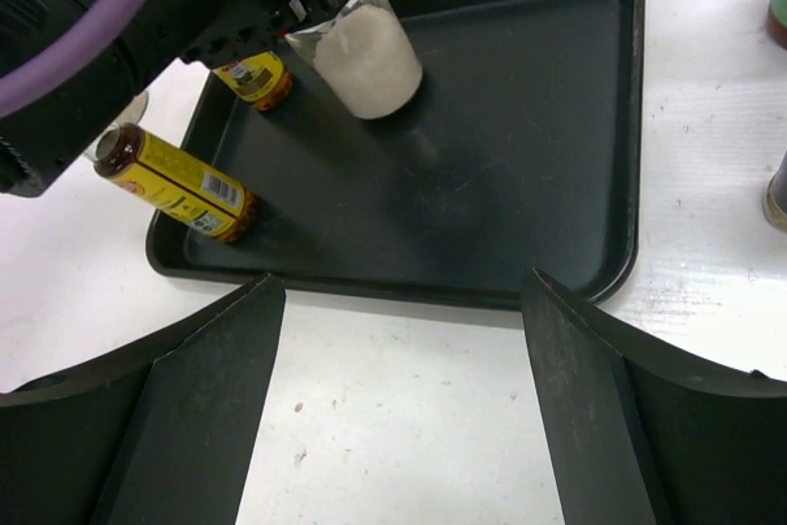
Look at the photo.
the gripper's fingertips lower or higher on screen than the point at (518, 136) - Lower.
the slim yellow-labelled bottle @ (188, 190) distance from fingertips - 23.1 cm.
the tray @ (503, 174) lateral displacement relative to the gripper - Right by 5.7 cm.
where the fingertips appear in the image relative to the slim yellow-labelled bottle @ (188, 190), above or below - Below.
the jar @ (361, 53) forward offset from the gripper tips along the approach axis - 20.1 cm.
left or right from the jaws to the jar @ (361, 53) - Left.
